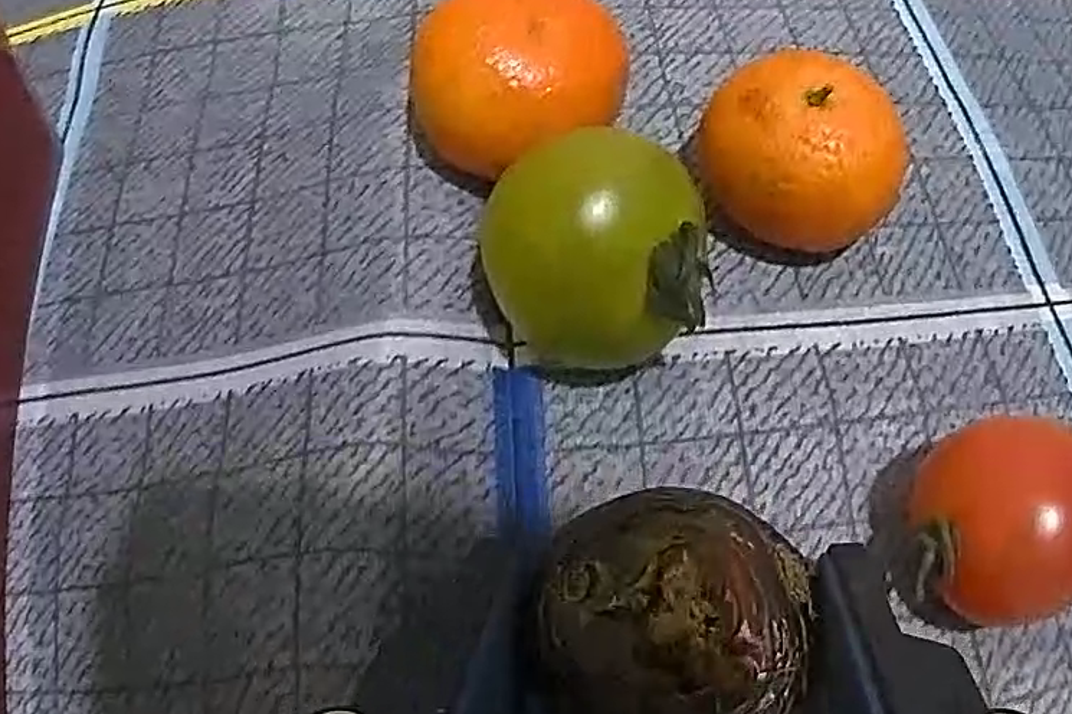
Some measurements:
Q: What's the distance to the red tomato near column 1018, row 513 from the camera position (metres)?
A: 0.111
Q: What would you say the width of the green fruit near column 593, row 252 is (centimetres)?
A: 3.3
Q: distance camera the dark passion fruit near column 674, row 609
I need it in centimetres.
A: 10.1
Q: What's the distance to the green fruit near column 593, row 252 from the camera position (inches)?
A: 4.8
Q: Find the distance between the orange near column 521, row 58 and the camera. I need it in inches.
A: 5.7
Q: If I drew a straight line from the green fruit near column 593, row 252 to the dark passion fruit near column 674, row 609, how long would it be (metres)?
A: 0.050
